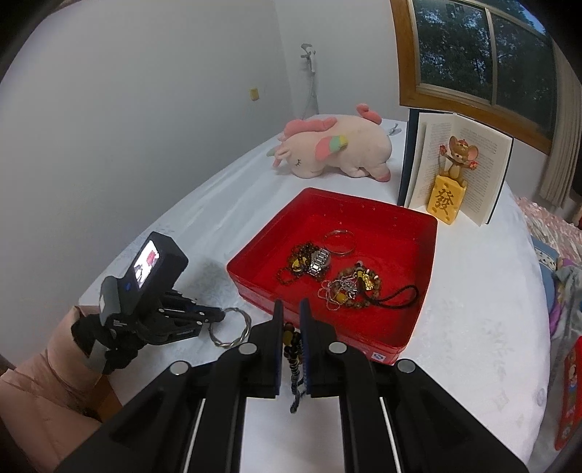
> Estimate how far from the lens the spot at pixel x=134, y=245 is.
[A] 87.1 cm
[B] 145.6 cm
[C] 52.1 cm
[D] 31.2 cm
[C] 52.1 cm
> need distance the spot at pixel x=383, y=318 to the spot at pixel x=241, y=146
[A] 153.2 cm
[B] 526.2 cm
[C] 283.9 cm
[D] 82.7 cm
[A] 153.2 cm
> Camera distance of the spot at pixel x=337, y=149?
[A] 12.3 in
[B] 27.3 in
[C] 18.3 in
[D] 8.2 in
[C] 18.3 in
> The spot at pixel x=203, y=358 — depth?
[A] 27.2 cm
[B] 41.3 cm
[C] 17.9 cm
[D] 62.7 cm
[A] 27.2 cm
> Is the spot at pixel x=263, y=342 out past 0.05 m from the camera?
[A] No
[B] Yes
[B] Yes
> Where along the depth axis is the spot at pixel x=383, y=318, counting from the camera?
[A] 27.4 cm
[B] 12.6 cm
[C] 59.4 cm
[A] 27.4 cm
